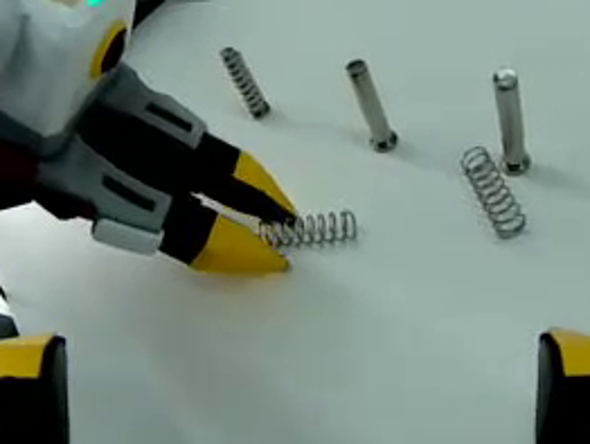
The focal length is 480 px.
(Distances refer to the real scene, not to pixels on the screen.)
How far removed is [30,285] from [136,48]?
0.36 meters

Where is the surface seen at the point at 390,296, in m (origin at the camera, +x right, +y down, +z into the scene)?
(0.043, 0.035, 0.213)

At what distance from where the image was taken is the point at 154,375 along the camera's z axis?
23.5 cm

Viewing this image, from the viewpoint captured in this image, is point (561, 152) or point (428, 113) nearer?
point (561, 152)

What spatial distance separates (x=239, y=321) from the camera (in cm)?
23.8

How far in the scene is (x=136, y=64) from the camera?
20.48 inches

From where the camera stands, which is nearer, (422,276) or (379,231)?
(422,276)

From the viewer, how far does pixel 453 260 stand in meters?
0.21

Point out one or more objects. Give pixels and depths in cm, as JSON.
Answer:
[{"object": "spring", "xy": [246, 80], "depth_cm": 32.2}]

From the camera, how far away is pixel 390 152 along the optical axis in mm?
269

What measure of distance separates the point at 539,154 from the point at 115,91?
8.67 inches

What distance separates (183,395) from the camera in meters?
0.22

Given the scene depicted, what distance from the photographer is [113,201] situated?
198 millimetres

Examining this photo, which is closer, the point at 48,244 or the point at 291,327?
the point at 291,327

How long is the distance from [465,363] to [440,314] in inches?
1.04

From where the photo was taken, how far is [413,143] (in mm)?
267

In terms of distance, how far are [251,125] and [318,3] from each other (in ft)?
0.58

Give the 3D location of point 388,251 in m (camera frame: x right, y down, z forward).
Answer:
(0.045, 0.015, 0.229)
